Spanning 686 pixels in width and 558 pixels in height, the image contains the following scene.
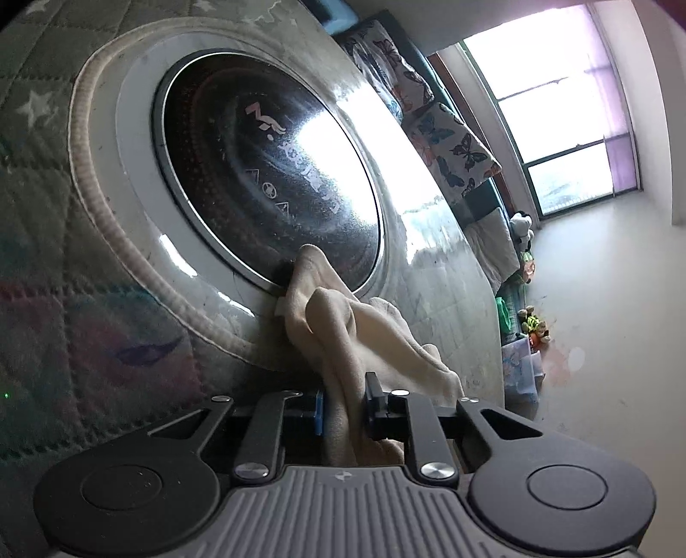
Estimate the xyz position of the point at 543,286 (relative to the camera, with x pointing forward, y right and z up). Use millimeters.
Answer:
(2356, 1715, 125)

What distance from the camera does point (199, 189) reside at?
0.146 m

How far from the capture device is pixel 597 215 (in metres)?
2.288

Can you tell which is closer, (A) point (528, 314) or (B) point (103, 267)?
(B) point (103, 267)

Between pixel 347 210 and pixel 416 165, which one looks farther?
pixel 416 165

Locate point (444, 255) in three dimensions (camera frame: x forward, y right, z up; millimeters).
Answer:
(441, 144, 66)

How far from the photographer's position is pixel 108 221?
0.100 metres

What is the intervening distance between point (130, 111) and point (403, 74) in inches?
69.01

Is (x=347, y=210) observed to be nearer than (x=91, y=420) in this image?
No

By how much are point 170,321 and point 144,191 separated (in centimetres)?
6.2

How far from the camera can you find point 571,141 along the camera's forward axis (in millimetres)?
2072

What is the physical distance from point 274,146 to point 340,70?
25.7 centimetres

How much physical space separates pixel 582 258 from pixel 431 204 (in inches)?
104.07

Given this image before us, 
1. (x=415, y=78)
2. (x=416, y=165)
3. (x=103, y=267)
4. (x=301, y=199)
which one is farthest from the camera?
(x=415, y=78)

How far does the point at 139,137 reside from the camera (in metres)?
0.118

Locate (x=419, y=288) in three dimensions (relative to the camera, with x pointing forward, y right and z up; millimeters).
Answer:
(334, 80, 13)

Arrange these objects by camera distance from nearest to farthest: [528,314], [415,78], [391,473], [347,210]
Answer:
[391,473], [347,210], [415,78], [528,314]

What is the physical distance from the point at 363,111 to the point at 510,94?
8.496ft

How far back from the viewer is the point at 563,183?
241.0cm

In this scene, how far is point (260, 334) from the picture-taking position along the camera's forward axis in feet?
0.507

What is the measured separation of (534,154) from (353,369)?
3107 millimetres

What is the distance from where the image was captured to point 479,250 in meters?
2.135

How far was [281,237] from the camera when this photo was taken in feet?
0.622
